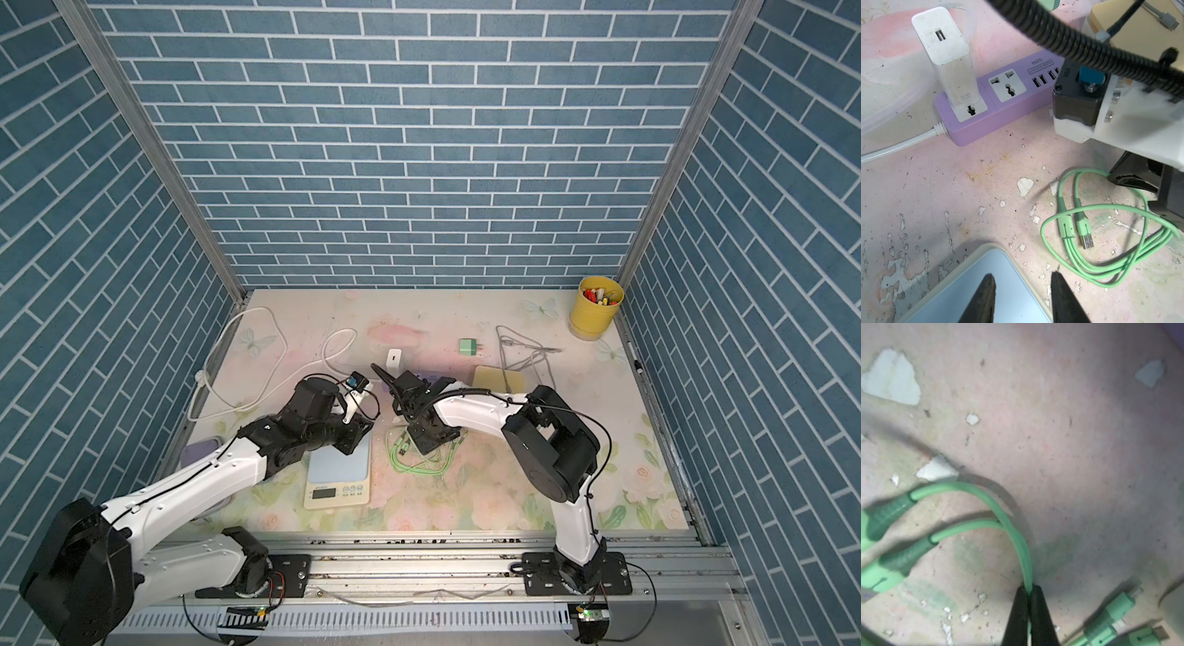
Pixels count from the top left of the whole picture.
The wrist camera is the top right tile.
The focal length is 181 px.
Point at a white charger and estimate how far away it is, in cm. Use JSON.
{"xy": [949, 55], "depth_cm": 14.7}
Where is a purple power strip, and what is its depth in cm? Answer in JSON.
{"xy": [993, 112], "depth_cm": 19.4}
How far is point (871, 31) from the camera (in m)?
0.247
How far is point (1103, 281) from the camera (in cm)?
18.5
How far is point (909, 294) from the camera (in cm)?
16.9
